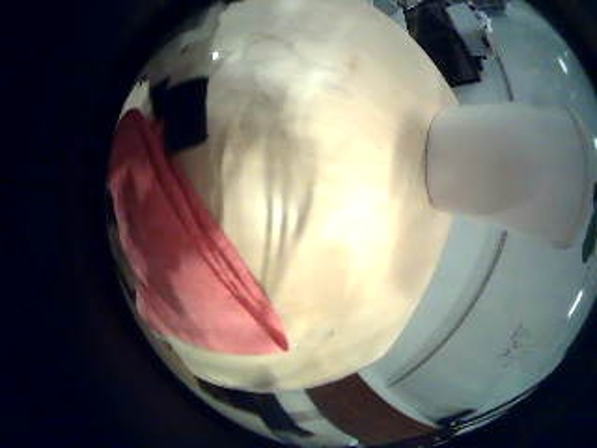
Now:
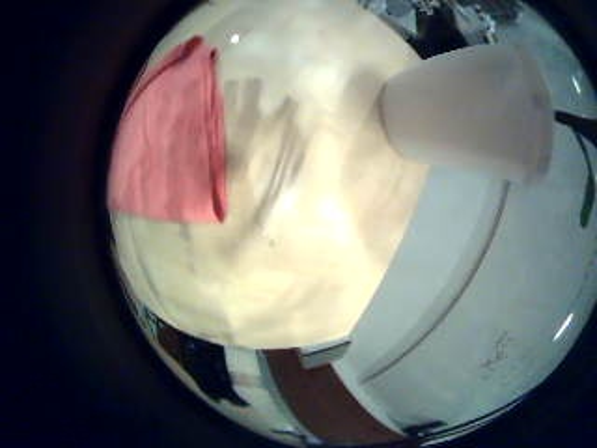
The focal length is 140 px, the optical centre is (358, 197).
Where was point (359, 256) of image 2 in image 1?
[400, 305]
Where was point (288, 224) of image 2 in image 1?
[346, 315]
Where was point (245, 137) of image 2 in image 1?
[282, 266]
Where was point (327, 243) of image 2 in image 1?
[378, 310]
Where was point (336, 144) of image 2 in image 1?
[389, 230]
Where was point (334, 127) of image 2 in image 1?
[387, 213]
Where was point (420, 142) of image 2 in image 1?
[473, 215]
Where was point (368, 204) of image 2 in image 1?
[411, 265]
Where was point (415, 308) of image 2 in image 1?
[435, 314]
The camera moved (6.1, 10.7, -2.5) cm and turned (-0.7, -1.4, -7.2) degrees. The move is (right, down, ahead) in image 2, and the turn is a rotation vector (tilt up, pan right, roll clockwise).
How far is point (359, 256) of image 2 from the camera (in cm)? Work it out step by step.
In image 1: (400, 305)
Lens distortion: too large to triangulate
Depth ≈ 25.2 cm
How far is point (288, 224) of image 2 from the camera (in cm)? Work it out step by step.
In image 1: (346, 315)
Lens distortion: too large to triangulate
Depth ≈ 16.8 cm
